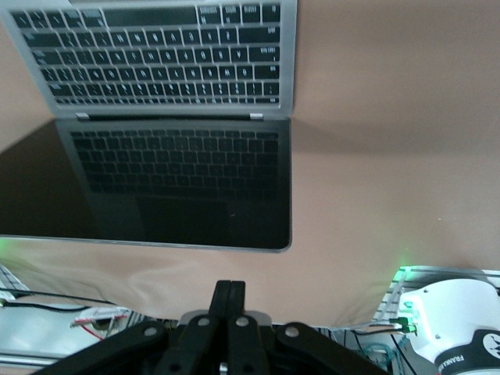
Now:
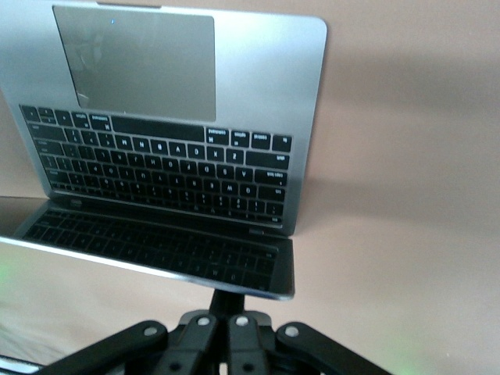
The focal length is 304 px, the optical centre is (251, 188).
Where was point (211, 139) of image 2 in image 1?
[203, 20]
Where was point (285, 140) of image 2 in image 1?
[274, 8]
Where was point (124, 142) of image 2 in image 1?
[120, 38]
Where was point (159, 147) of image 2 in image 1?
[155, 37]
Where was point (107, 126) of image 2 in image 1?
[101, 22]
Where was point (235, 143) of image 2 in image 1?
[227, 20]
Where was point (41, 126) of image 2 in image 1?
[35, 34]
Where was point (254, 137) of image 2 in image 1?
[244, 10]
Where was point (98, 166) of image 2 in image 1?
[98, 70]
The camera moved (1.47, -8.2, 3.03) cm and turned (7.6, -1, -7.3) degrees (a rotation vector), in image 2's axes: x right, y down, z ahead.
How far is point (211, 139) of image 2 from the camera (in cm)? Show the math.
In image 1: (203, 20)
Lens distortion: small
Without the rotation = (203, 20) rotated by (-7.6, 1, 7.3) degrees = (229, 65)
Disparity in y = 65 - 139 = -74 px
Pixels from centre = 65 - 188 = -123 px
Depth = (focal length * move down - pixels from centre * move ahead) / disparity = (304 * (-8.2) - (-123) * 3.03) / (-74) = (-2492.8 - (-372.69)) / (-74) = -2120.11 / (-74) = 28.7 cm
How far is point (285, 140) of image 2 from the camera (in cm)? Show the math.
In image 1: (274, 8)
Lens distortion: small
Without the rotation = (274, 8) rotated by (-7.6, 1, 7.3) degrees = (297, 63)
Disparity in y = 63 - 140 = -77 px
Pixels from centre = 63 - 188 = -125 px
Depth = (focal length * move down - pixels from centre * move ahead) / disparity = (304 * (-8.2) - (-125) * 3.03) / (-77) = (-2492.8 - (-378.75)) / (-77) = -2114.05 / (-77) = 27.5 cm
